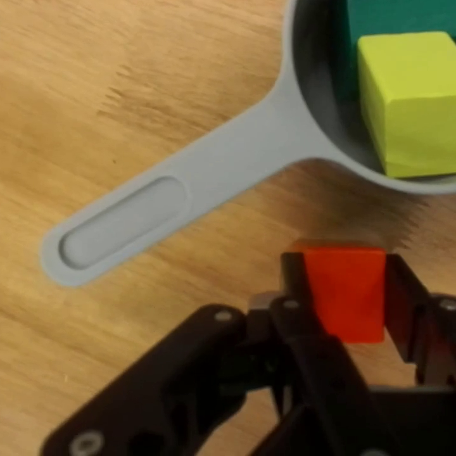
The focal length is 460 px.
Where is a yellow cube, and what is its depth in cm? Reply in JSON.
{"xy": [424, 89], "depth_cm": 12.2}
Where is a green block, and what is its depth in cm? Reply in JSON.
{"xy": [405, 19], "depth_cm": 14.2}
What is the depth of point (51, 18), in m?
0.179
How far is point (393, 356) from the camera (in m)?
0.194
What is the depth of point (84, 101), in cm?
18.2
